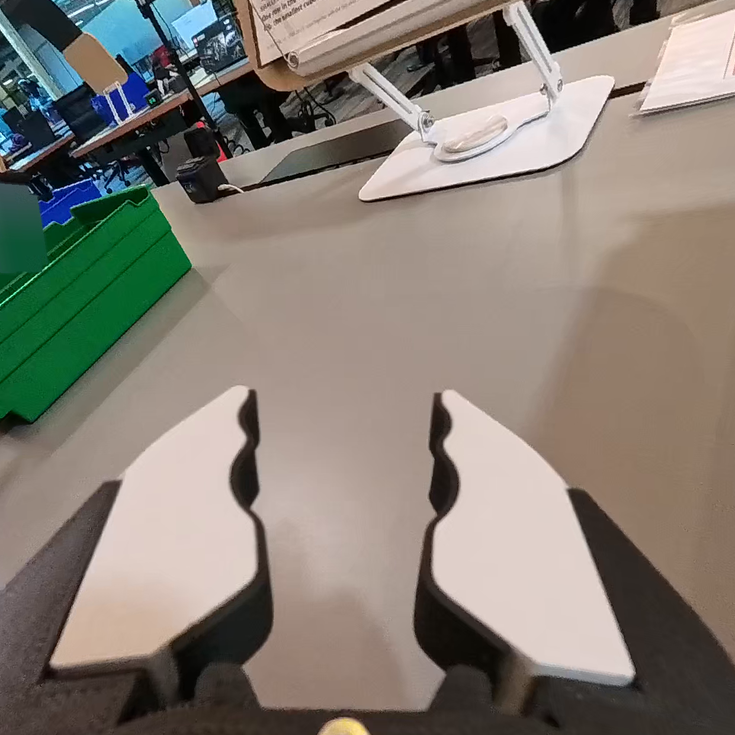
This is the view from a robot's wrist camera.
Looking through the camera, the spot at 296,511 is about 25 centimetres away.
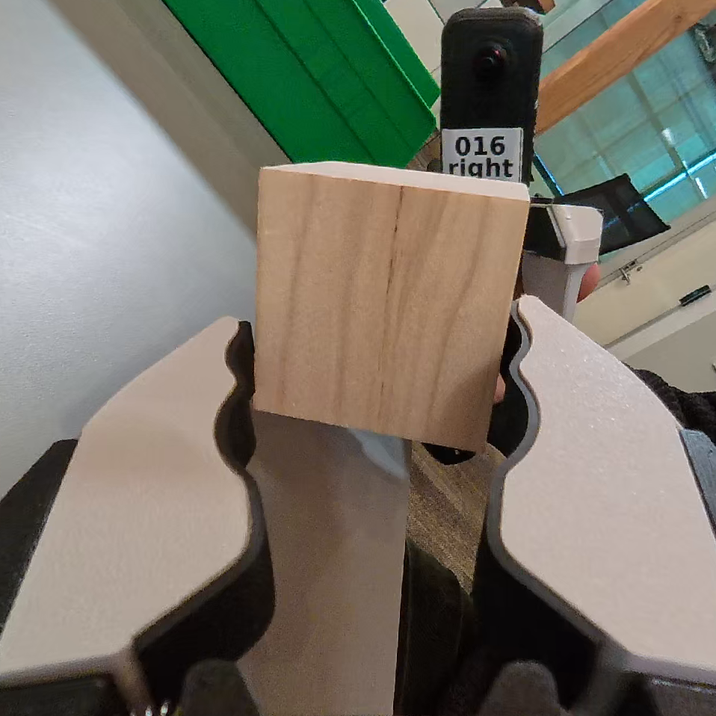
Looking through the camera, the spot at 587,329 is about 370 centimetres away.
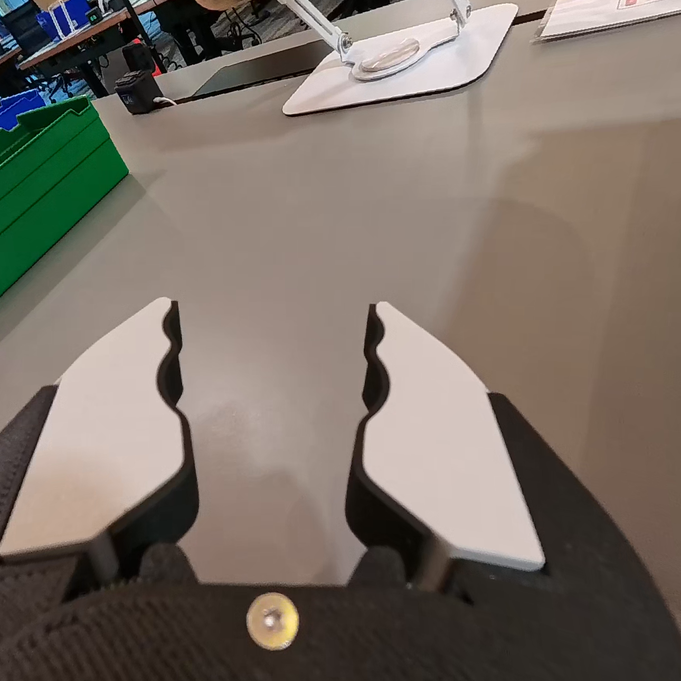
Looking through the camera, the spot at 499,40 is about 42 centimetres away.
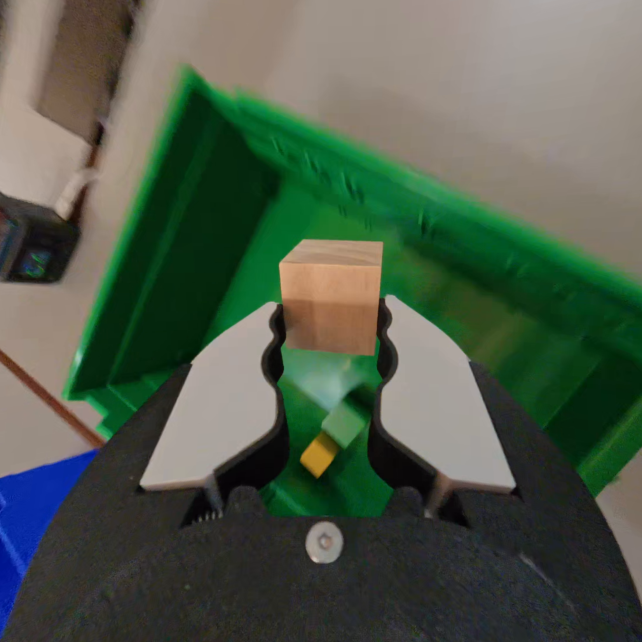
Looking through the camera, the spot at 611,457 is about 16 centimetres away.
